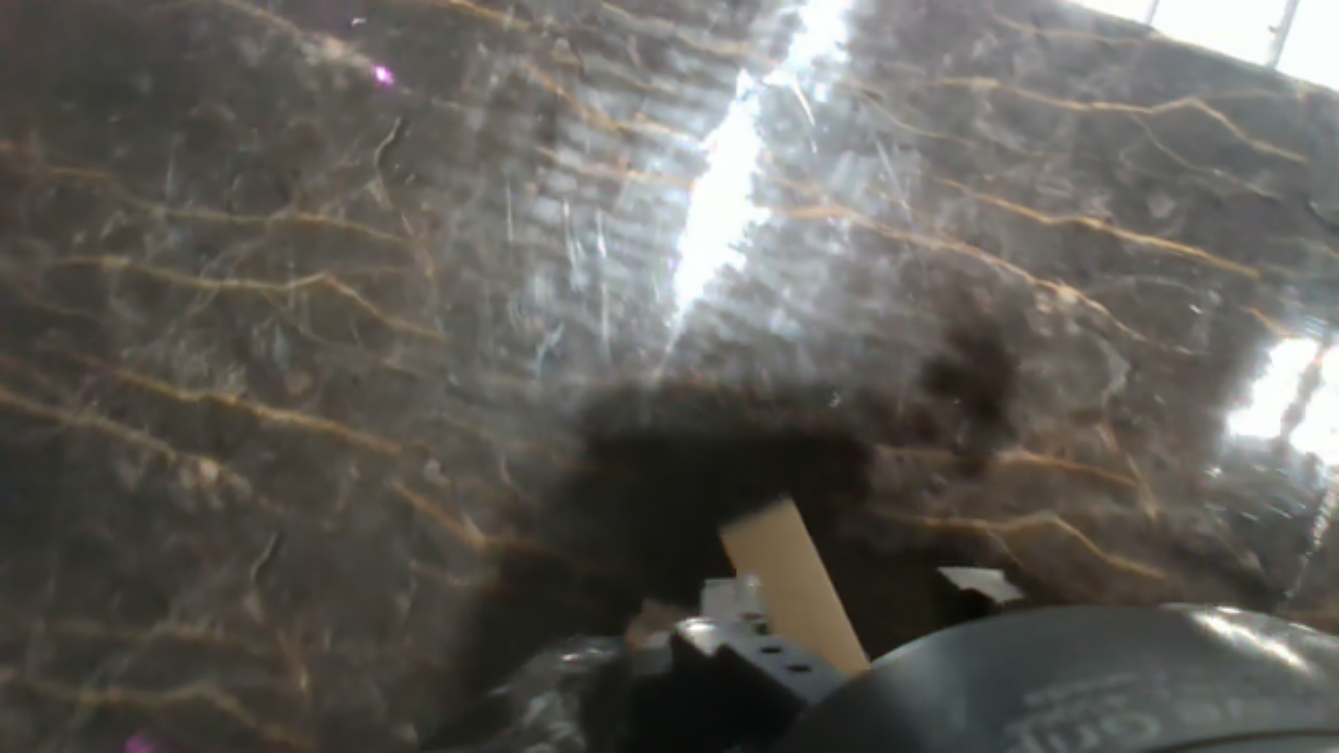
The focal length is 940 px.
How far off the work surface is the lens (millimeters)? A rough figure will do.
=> Around 321 millimetres.
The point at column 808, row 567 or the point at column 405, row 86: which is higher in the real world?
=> The point at column 808, row 567.
